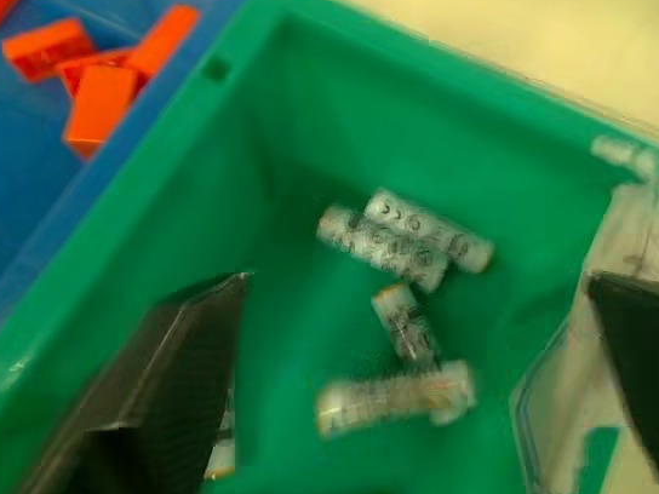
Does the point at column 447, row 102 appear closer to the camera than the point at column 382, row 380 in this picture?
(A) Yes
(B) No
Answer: A
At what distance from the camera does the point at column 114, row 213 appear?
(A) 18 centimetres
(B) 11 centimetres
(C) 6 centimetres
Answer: B
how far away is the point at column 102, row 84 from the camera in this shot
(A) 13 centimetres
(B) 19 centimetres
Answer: B
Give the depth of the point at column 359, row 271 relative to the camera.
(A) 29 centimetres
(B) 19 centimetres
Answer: B
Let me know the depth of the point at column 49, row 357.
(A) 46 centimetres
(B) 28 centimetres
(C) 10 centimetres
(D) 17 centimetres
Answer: C
